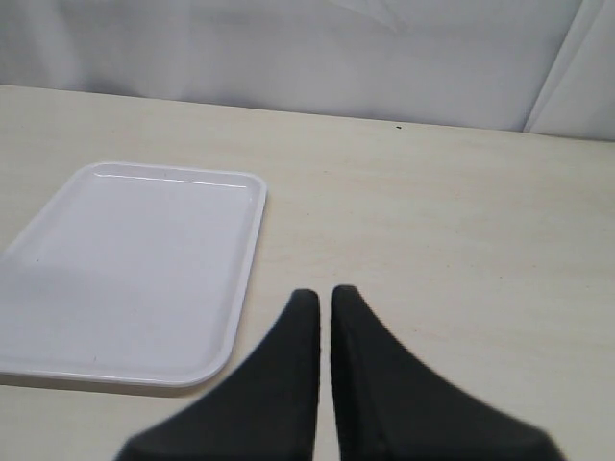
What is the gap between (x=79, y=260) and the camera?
0.410 meters

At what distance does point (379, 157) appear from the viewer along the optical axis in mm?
608

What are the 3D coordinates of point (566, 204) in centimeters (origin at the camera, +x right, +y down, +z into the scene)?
(29.6, -0.9, 54.3)

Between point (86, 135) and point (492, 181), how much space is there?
1.656 feet

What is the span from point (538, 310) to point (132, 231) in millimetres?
367

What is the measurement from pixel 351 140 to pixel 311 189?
14.2 centimetres

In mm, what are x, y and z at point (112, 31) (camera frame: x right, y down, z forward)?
(-271, -254, 670)

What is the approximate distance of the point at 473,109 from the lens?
681mm

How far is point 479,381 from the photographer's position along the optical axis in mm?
340

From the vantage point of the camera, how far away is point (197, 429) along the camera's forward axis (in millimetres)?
57

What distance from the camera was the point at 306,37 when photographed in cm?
64.4

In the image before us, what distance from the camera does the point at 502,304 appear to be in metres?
0.404

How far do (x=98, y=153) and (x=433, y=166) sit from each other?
40.8cm

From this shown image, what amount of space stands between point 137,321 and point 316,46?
17.56 inches

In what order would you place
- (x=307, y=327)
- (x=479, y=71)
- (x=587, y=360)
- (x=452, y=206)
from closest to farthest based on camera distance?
1. (x=307, y=327)
2. (x=587, y=360)
3. (x=452, y=206)
4. (x=479, y=71)

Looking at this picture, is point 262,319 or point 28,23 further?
point 28,23

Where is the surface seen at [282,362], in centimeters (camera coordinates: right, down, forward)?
(-0.4, 2.5, 7.9)

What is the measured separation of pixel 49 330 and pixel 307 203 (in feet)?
0.874

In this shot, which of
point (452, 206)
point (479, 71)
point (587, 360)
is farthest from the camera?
point (479, 71)

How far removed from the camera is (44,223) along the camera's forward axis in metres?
0.440

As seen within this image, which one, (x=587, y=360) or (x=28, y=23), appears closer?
(x=587, y=360)

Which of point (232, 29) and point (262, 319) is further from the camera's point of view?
point (232, 29)

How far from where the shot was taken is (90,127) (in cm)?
62.2
